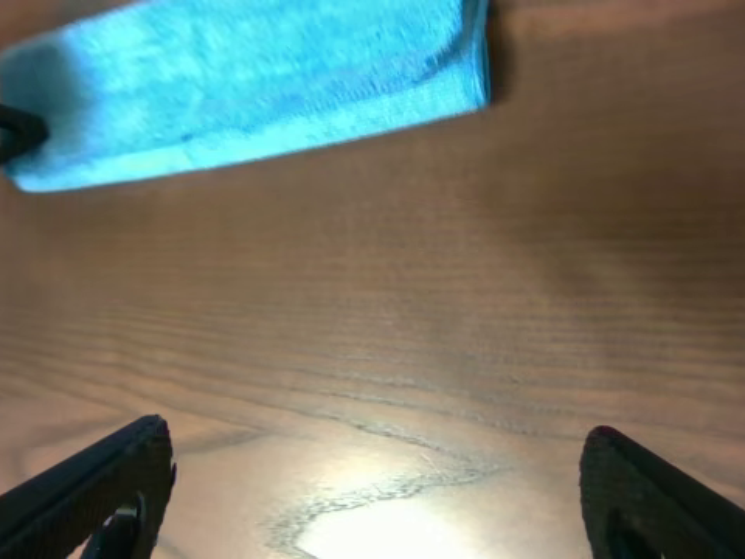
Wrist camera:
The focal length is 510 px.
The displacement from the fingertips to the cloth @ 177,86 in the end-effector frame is 108 millimeters left, 53 millimeters up and 218 millimeters forward.
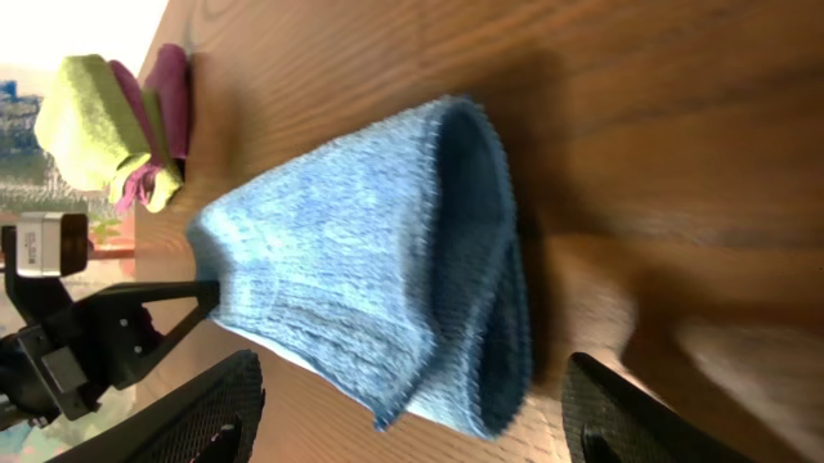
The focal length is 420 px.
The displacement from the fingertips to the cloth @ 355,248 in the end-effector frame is 18 millimeters left, 6 millimeters up and 56 millimeters forward.
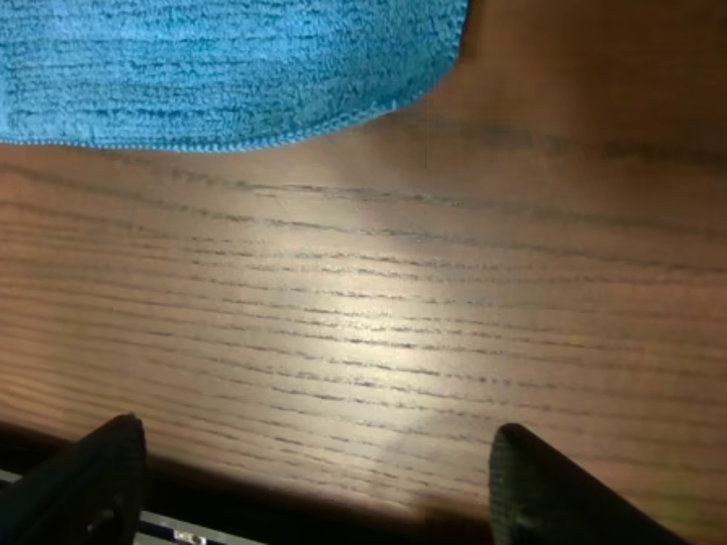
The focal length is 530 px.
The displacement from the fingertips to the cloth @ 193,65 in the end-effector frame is 36 millimeters left, 61 millimeters up and 91 millimeters forward.
